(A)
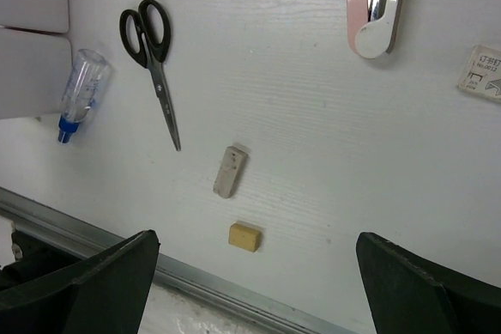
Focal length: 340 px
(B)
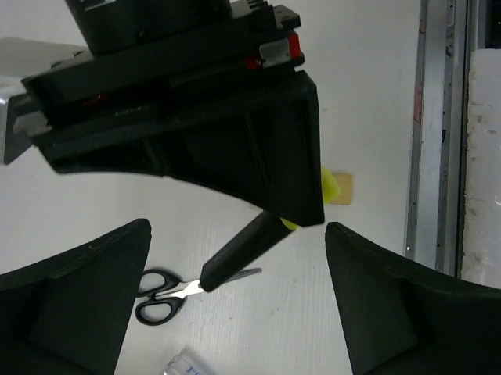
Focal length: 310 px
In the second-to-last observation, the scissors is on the left.
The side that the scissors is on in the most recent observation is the left.
